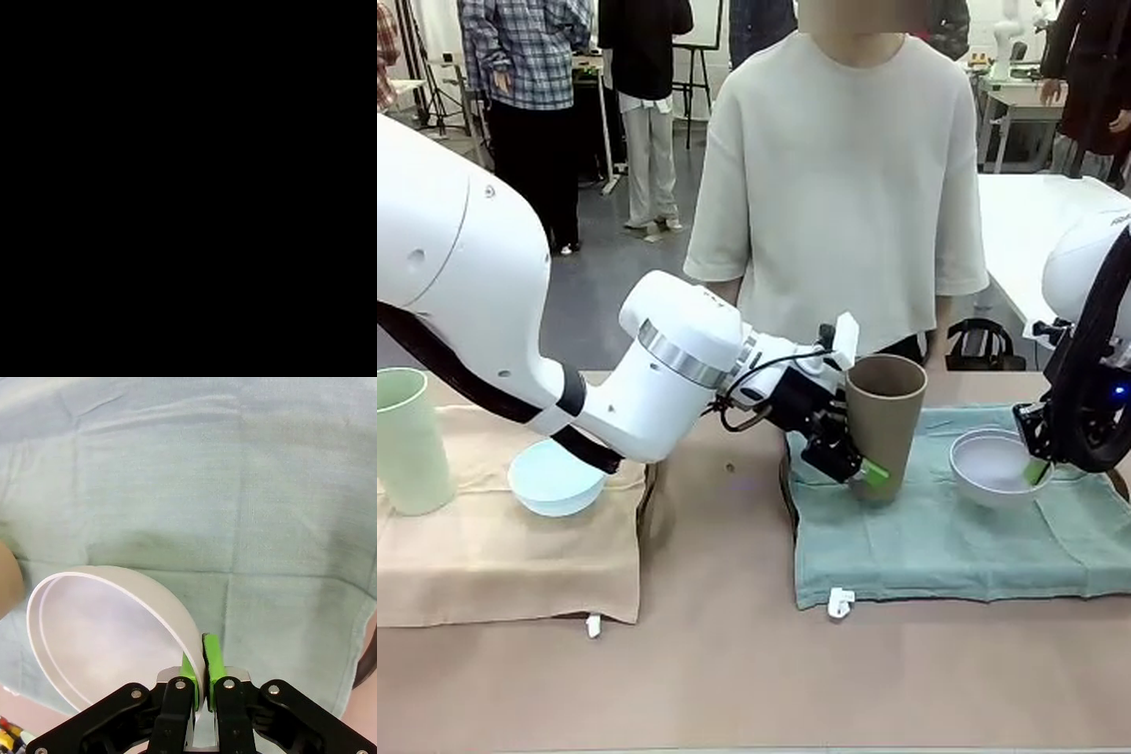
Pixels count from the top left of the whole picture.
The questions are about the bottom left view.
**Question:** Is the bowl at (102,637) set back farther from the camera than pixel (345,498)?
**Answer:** yes

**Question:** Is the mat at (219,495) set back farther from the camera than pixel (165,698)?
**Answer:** yes

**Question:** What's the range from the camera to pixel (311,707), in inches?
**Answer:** Roughly 3 inches from the viewpoint.

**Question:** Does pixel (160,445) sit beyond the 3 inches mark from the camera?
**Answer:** yes

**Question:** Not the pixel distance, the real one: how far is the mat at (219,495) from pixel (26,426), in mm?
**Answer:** Estimated: 156 millimetres.

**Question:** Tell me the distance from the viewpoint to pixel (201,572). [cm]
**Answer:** The camera is 18 centimetres from pixel (201,572).

